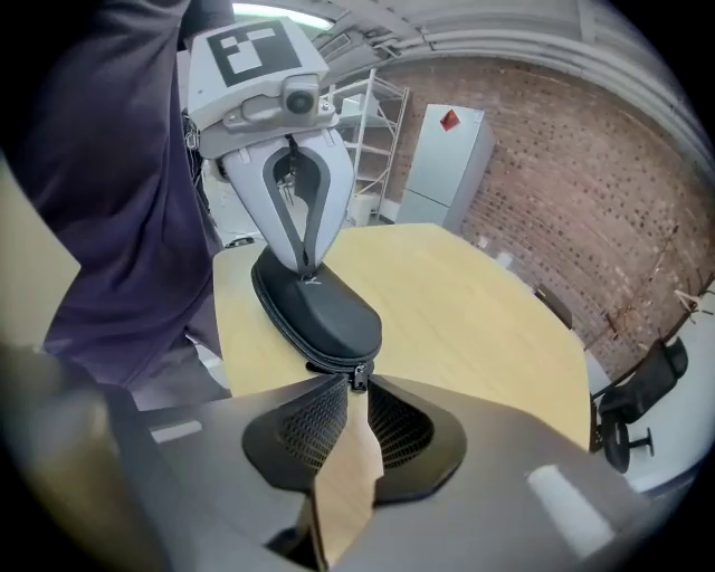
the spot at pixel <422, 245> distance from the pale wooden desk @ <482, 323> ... 21.3 centimeters
